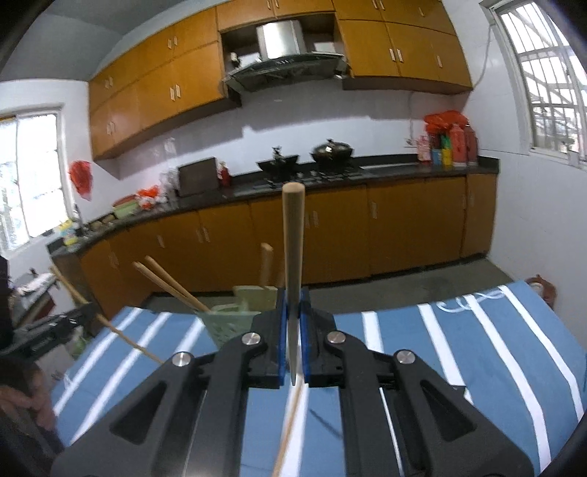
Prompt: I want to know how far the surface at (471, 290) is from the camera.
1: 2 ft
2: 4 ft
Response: 2

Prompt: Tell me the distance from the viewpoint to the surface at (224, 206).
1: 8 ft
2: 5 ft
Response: 2

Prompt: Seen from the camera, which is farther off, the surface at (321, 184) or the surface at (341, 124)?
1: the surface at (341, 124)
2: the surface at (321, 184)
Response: 1

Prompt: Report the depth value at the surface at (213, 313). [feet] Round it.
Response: 1 ft

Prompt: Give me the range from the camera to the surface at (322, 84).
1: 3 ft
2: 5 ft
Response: 2

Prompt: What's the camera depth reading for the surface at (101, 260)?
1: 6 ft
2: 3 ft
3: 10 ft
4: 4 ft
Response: 4

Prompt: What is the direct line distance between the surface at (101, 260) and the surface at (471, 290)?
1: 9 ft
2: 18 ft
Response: 1

